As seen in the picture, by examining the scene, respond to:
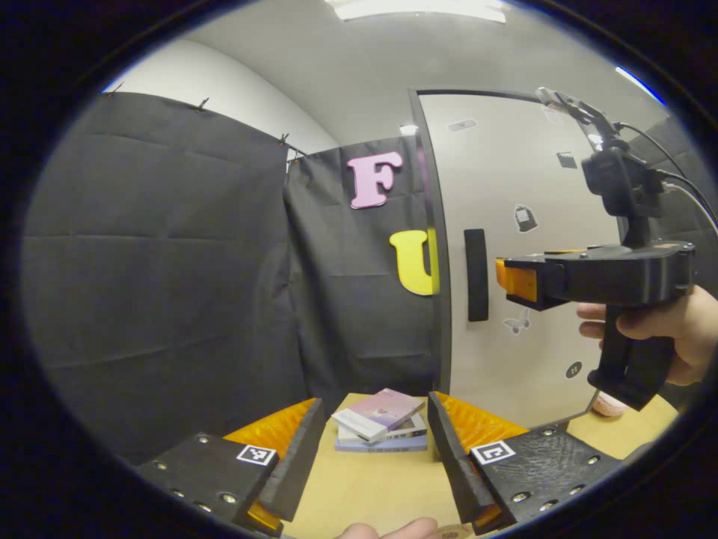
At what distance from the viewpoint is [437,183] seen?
0.346 m

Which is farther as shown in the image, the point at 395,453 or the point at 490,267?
the point at 395,453

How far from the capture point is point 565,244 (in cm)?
29.2

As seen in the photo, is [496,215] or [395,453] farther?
[395,453]

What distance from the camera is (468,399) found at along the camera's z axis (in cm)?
35.5

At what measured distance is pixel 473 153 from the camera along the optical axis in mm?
327

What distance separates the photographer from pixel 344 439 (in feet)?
1.899

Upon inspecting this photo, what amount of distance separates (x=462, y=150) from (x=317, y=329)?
992 mm

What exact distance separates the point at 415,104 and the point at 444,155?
148mm

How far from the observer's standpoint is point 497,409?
33.9 centimetres

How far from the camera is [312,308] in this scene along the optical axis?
3.532ft

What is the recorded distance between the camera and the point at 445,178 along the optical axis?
345 mm

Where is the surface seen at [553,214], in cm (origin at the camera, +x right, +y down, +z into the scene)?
(32.8, -10.9, 29.5)

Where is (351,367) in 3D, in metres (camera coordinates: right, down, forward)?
(-0.037, 0.524, 1.048)

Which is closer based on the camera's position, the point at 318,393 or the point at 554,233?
the point at 554,233

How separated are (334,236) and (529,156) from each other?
2.840 ft

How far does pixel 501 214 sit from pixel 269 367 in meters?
1.048

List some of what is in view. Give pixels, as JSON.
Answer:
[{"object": "wooden table", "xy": [371, 486]}, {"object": "handle", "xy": [476, 275]}]
